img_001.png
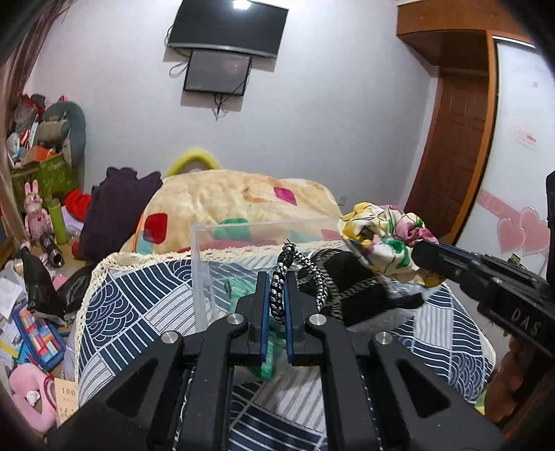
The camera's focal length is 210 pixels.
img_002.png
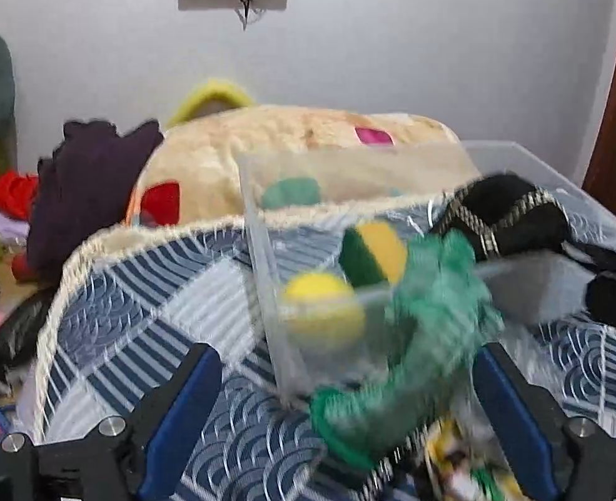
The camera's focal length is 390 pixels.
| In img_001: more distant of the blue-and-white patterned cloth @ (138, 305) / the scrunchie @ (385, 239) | blue-and-white patterned cloth |
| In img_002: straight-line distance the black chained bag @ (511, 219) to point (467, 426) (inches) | 4.5 |
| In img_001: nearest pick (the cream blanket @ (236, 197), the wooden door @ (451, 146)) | cream blanket |
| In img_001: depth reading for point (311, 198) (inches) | 32.6 |
